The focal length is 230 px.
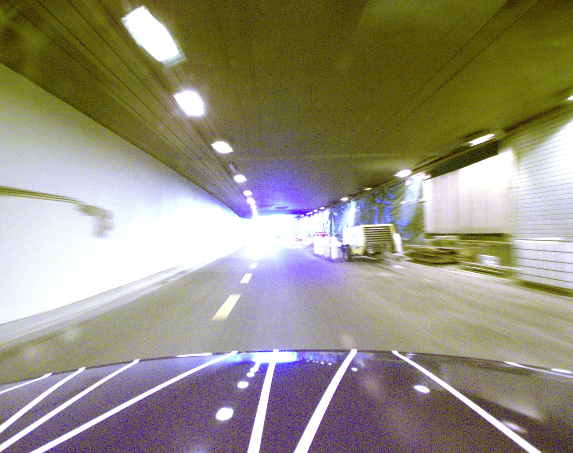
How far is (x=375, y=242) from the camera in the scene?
32.1 feet

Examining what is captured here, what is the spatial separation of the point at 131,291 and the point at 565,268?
10310 millimetres

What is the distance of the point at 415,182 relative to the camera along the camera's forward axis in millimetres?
12090

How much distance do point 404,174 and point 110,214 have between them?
12.4 metres

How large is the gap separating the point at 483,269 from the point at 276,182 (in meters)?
9.39

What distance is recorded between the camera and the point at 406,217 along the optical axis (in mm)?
12681

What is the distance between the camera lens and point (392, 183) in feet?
46.8

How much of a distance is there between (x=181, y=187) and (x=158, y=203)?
2.58 meters

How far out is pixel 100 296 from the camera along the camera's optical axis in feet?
18.5

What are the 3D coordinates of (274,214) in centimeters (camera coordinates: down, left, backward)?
(-193, 212, -3787)

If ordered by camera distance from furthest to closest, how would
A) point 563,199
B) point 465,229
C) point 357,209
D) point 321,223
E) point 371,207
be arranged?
point 321,223, point 357,209, point 371,207, point 465,229, point 563,199

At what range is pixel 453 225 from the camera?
9.63m

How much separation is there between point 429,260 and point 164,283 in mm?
9955

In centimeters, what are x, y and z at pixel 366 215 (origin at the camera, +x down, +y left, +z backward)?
(-85, -603, -1814)

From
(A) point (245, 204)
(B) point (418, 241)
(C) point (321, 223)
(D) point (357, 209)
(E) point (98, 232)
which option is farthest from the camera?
(C) point (321, 223)

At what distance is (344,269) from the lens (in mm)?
9547

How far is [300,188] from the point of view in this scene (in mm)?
15315

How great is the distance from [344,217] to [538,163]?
16.3 meters

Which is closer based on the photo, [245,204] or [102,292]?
[102,292]

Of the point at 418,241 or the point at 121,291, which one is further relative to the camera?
the point at 418,241

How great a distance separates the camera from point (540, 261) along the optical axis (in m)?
5.47

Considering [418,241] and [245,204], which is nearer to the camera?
[418,241]

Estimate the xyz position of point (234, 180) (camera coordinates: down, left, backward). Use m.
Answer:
(-2.22, 2.56, -11.21)
